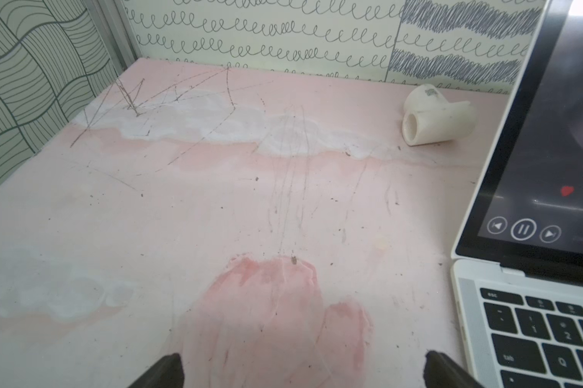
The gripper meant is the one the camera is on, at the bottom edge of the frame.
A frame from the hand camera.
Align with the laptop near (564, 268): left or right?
Right
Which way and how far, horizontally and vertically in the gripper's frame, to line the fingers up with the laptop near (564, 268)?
Right by 18.3 cm, down by 2.0 cm
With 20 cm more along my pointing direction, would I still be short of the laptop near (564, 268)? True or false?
False
